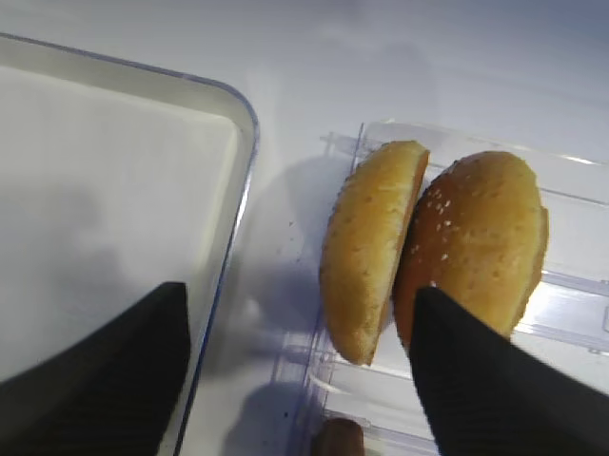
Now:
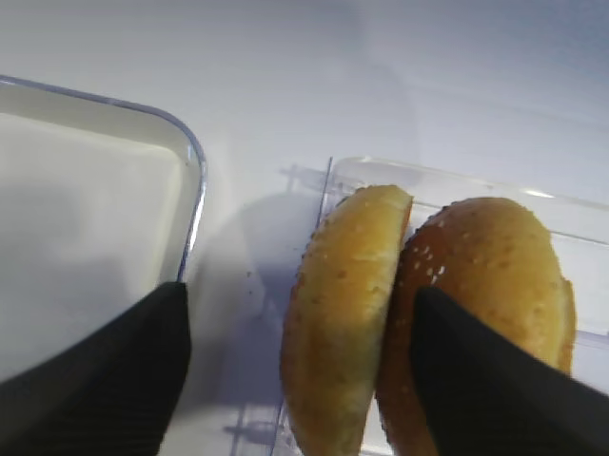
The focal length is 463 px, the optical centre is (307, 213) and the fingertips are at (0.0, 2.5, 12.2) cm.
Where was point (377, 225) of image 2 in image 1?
[397, 165]
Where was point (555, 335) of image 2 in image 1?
[531, 246]
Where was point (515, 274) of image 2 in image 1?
[503, 202]
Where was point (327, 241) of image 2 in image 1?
[357, 179]
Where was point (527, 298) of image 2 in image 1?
[510, 219]
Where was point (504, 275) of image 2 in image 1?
[494, 203]
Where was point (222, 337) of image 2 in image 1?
[268, 277]
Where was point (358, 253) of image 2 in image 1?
[381, 184]
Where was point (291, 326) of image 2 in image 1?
[328, 242]
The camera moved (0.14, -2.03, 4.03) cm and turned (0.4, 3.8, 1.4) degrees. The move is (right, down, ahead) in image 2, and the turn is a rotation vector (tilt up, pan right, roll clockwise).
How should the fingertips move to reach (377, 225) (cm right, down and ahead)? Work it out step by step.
Match in image 1: (397, 165)
Lens distortion: small
Corrected for the turn = (397, 165) rotated by (-0.4, -3.8, -1.4) degrees = (364, 167)
Shift in y = 167 - 225 = -58 px
Pixels from centre = 167 - 213 = -46 px
Depth = (focal length · move down - pixels from centre · move ahead) / shift = (463 · (-2.03) - (-46) · 4.03) / (-58) = (-939.89 - (-185.38)) / (-58) = -754.51 / (-58) = 13.0 cm
Right of the camera = (x - centre x) · depth / focal length = (377 - 307) · 13.0 / 463 = 2.0 cm
Down from the camera = (y - centre y) · depth / focal length = (225 - 213) · 13.0 / 463 = 0.3 cm
Offset = (right, down, depth) - fingertips = (2.0, 0.3, 13.0) - (0.0, 2.5, 12.2) = (2.0, -2.2, 0.8) cm
Between the fingers? maybe
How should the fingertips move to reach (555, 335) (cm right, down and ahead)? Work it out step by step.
Match in image 1: (531, 246)
Lens distortion: small
Corrected for the turn = (531, 246) rotated by (-0.4, -3.8, -1.4) degrees = (495, 243)
Shift in y = 243 - 335 = -92 px
Pixels from centre = 243 - 213 = 30 px
Depth = (focal length · move down - pixels from centre · move ahead) / shift = (463 · (-2.03) - 30 · 4.03) / (-92) = (-939.89 - 120.9) / (-92) = -1060.79 / (-92) = 11.5 cm
Right of the camera = (x - centre x) · depth / focal length = (555 - 307) · 11.5 / 463 = 6.2 cm
Down from the camera = (y - centre y) · depth / focal length = (335 - 213) · 11.5 / 463 = 3.0 cm
Offset = (right, down, depth) - fingertips = (6.2, 3.0, 11.5) - (0.0, 2.5, 12.2) = (6.2, 0.5, -0.7) cm
Between the fingers? no
